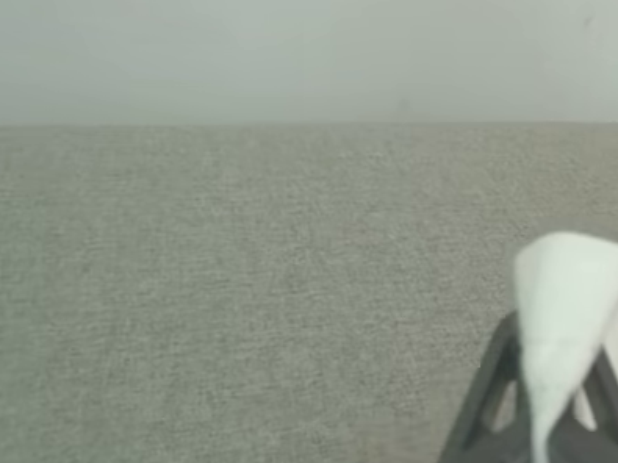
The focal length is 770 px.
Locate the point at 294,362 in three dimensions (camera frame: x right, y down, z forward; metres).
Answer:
(-0.003, 0.036, 0.219)

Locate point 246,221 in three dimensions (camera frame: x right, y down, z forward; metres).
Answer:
(-0.020, -0.003, 0.279)

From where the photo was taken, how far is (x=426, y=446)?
19.3 cm

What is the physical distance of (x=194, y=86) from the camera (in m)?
0.488

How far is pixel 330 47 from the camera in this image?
48.1 cm

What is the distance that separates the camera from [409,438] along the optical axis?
0.196 meters

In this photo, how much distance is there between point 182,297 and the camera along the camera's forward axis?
0.799ft

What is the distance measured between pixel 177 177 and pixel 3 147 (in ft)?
0.226

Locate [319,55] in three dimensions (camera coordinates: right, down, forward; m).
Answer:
(0.009, -0.107, 0.484)

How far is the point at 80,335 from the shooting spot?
0.232 meters

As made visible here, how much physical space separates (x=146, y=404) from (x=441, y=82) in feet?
1.138

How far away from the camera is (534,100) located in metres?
0.514

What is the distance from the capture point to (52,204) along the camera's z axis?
0.950 ft

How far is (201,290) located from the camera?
247 millimetres
